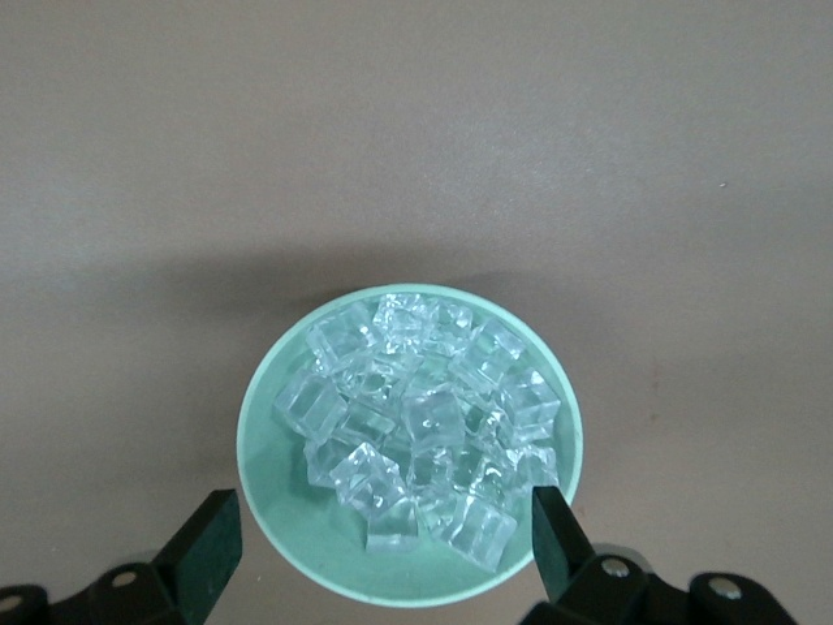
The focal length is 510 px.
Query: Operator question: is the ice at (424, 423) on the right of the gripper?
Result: Yes.
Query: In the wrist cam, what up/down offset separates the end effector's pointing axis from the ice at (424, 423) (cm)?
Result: Up 0.9 centimeters.
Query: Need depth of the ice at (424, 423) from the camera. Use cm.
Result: Approximately 20.9 centimeters.
